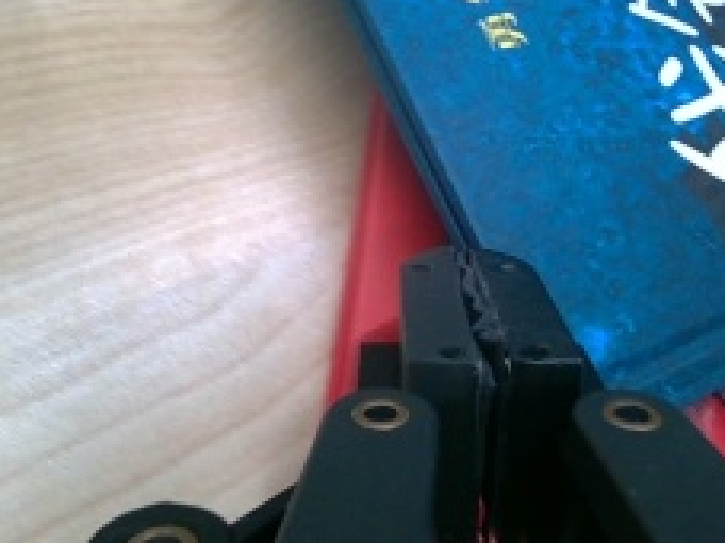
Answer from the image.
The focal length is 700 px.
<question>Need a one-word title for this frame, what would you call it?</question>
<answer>Books</answer>
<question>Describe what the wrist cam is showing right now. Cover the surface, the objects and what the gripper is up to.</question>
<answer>Black gripper jaws are at the bottom of the frame, nearly together, at the edge of a blue hardcover with white and gold lettering. A red item, likely another book, lies under the blue one. Both are on a light wood-grain surface.</answer>
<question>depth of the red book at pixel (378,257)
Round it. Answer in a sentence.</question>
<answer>The red book at pixel (378,257) is at a depth of 11 cm.</answer>
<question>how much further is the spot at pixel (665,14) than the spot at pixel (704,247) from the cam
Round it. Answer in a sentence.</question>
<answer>Subtracting the depth of the spot at pixel (704,247) from that of the spot at pixel (665,14) gives 3 cm.</answer>
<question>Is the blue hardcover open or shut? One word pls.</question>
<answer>Shut</answer>
